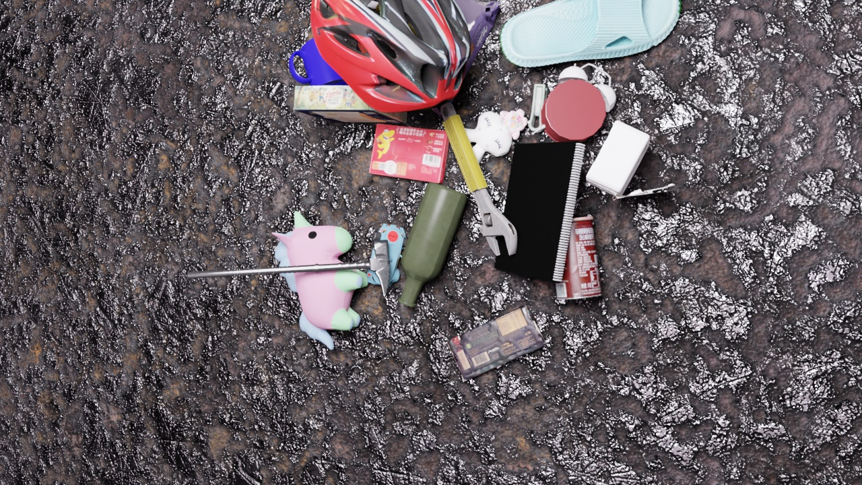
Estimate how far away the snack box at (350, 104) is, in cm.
103.9
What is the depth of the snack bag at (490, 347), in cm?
101.4
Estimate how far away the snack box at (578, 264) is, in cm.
95.0
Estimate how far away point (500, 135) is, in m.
0.99
